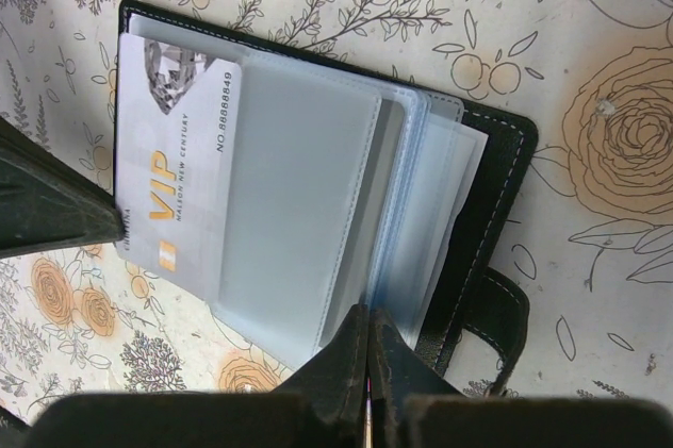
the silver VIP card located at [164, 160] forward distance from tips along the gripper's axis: 5.1cm
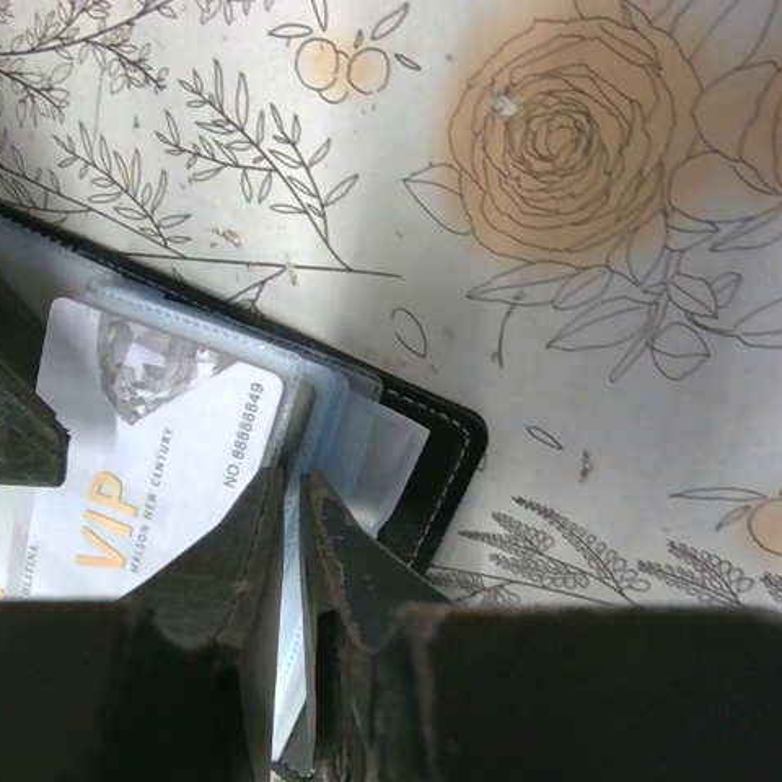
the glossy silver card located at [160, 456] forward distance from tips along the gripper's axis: 1.0cm
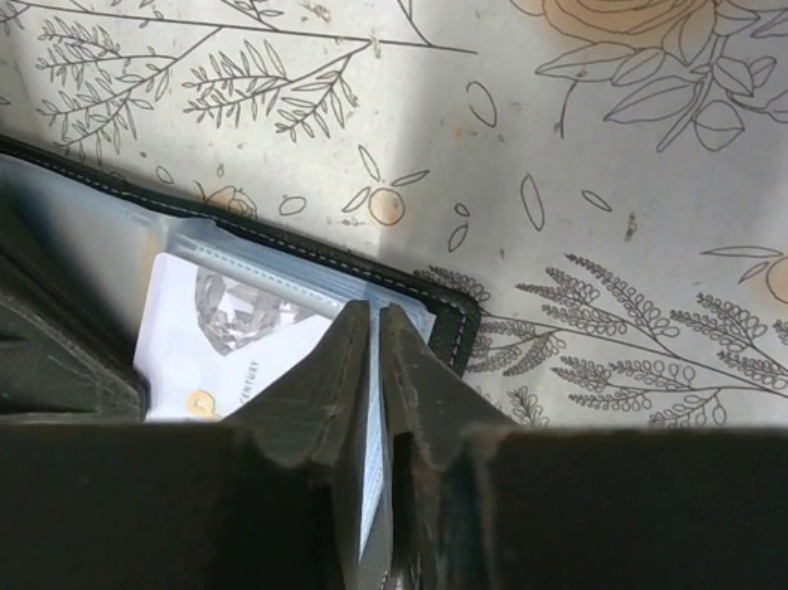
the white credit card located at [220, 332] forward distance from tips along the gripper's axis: 0.7cm
